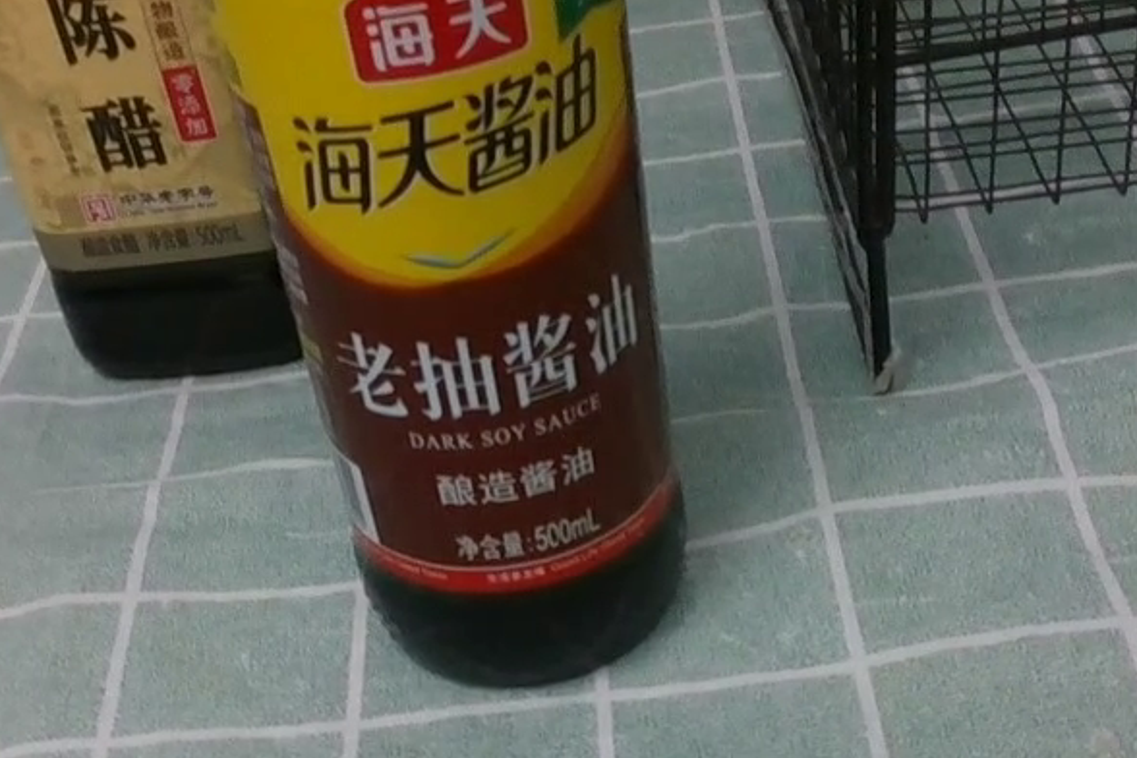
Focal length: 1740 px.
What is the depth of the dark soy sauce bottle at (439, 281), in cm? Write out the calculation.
Actual size ≈ 5.9 cm
Edge pixels: (291, 298), (651, 258)
Apparent size = √((651 - 291)² + (298 - 258)²) = 362 px
Distance = focal length · actual size / apparent size = 1740 · 5.9 / 362 = 28.4 cm
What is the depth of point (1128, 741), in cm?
30.0
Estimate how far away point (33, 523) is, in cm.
38.9
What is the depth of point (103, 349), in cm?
42.0
